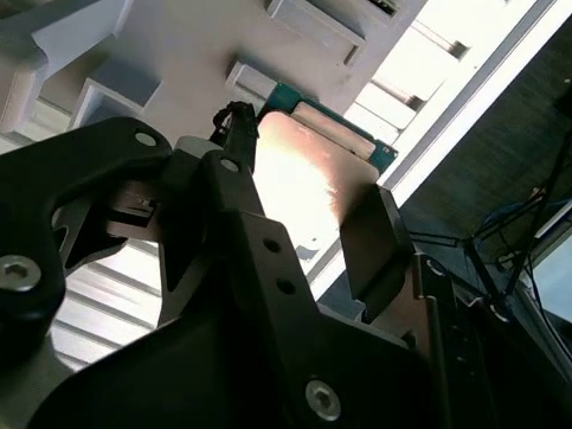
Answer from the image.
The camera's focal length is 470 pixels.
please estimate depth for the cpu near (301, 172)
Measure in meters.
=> I'd say 0.150 meters.
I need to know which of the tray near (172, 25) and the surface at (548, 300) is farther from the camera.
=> Looks like the surface at (548, 300).
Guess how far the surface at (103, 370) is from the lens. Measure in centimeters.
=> Roughly 6.4 centimeters from the viewpoint.
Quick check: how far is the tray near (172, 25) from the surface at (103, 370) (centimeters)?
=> Roughly 24.3 centimeters.
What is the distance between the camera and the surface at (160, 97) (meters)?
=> It's about 0.289 meters away.
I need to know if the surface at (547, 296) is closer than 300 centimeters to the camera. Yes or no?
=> yes
